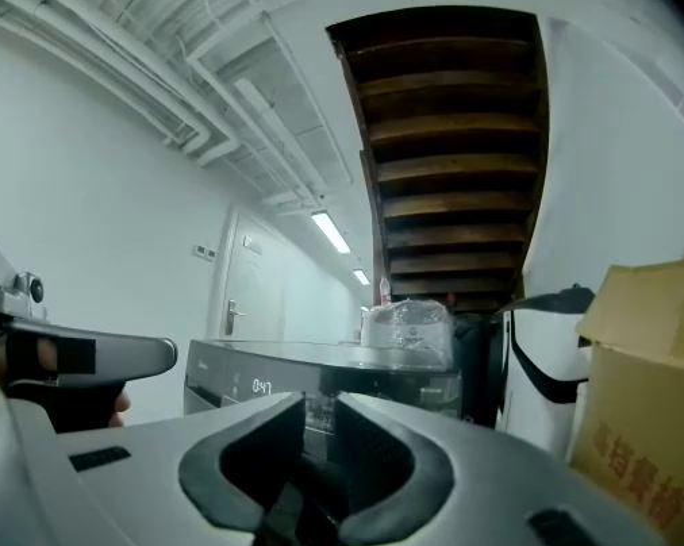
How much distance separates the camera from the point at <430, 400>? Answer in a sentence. In camera coordinates, the point at <430, 400> has a depth of 20.5 cm.
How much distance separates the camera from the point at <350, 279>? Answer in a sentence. In camera coordinates, the point at <350, 279> has a depth of 503.0 cm.
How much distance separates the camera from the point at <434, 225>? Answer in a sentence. In camera coordinates, the point at <434, 225> has a depth of 161.3 cm.
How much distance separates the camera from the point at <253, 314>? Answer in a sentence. In camera coordinates, the point at <253, 314> has a depth of 195.4 cm.
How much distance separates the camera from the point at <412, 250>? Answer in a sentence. In camera coordinates, the point at <412, 250> has a depth of 179.1 cm.
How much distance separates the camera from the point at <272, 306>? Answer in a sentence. In camera coordinates, the point at <272, 306> has a depth of 227.1 cm.
